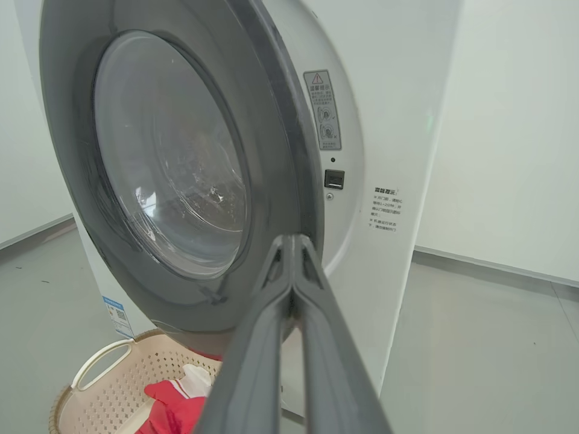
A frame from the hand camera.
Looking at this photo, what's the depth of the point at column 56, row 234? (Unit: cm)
108.8 centimetres
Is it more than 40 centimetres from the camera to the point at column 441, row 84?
no
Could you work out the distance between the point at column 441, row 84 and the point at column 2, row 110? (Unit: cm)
116.2 centimetres
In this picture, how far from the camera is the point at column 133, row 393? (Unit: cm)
48.0 centimetres
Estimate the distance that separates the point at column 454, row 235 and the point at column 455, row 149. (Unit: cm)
25.1 centimetres
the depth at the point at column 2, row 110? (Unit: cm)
84.1 centimetres
